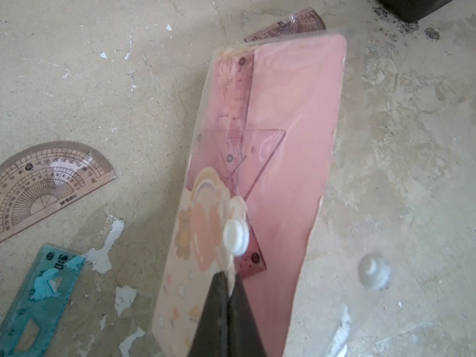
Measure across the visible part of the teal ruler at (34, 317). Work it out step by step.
True size ~ 3.1 cm
Edges: (10, 305), (55, 328)
Size in the image = sqrt((55 - 10)**2 + (328 - 305)**2) = 51 px
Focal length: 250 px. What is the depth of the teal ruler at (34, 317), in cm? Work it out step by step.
Distance from the camera = focal length * true size / size in the image = 250 * 3.1 / 51 = 15.2 cm
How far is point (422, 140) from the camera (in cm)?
22.7
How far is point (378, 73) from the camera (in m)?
0.259
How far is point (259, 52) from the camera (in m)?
0.127
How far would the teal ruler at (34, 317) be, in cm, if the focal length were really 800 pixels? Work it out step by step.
Distance from the camera = focal length * true size / size in the image = 800 * 3.1 / 51 = 48.6 cm
